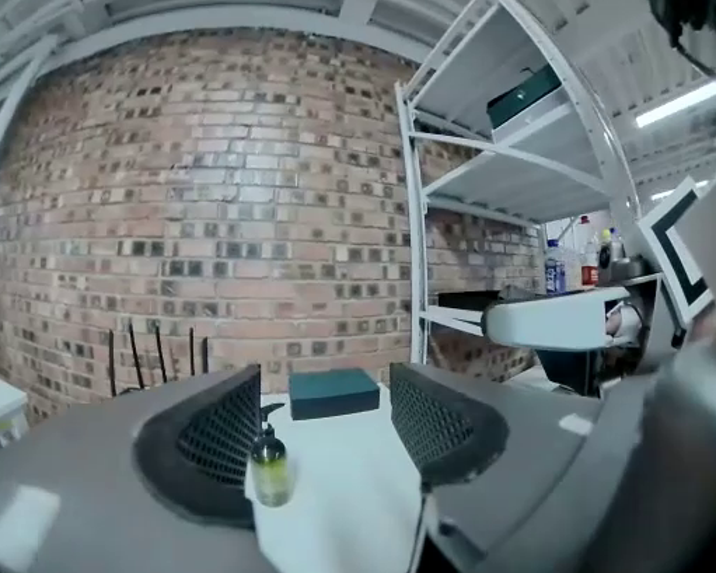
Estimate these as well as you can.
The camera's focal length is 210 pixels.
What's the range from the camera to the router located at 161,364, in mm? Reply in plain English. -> The router located at 161,364 is at a depth of 424mm.
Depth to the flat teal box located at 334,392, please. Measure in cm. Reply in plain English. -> Measured from the camera, the flat teal box located at 334,392 is 53.1cm away.
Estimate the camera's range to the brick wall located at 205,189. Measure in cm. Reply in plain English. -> The brick wall located at 205,189 has a depth from the camera of 51.9cm.
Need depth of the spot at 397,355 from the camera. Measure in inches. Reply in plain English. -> The spot at 397,355 appears at a camera distance of 30.0in.
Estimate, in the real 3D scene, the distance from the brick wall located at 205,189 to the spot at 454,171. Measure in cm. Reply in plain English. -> distance from the brick wall located at 205,189 to the spot at 454,171 is roughly 78.8cm
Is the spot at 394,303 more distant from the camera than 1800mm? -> no
